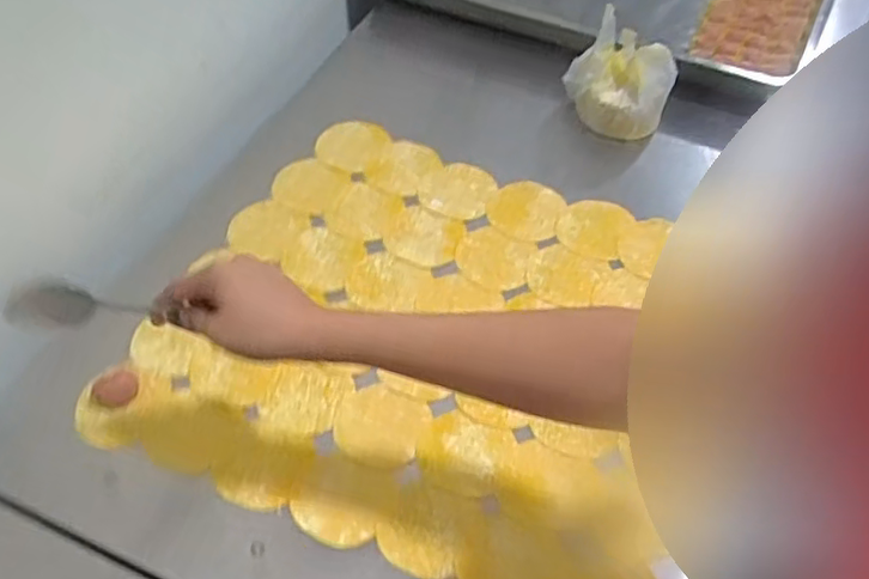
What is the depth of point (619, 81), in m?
0.787
